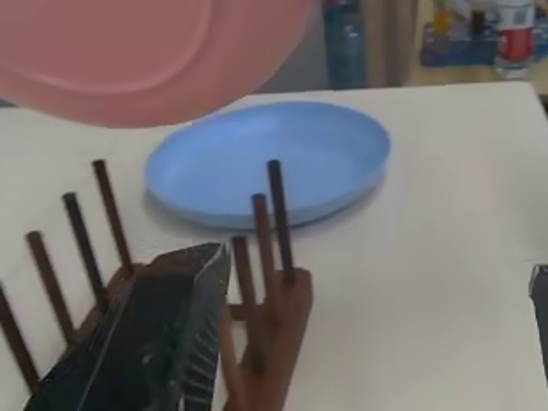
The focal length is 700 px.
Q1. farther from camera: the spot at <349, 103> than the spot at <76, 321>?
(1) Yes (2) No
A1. 1

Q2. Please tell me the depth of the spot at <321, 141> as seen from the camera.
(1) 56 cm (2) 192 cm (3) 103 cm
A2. 1

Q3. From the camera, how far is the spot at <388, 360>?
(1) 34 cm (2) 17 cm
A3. 1

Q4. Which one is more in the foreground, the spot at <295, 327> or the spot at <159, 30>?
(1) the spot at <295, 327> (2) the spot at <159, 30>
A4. 2

